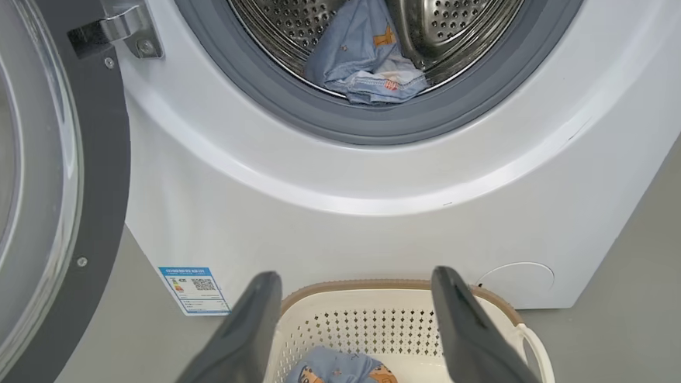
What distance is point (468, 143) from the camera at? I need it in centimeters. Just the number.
37.0
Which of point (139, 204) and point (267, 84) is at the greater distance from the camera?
point (139, 204)
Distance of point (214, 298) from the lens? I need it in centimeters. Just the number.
51.7
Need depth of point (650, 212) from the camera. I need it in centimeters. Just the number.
66.8
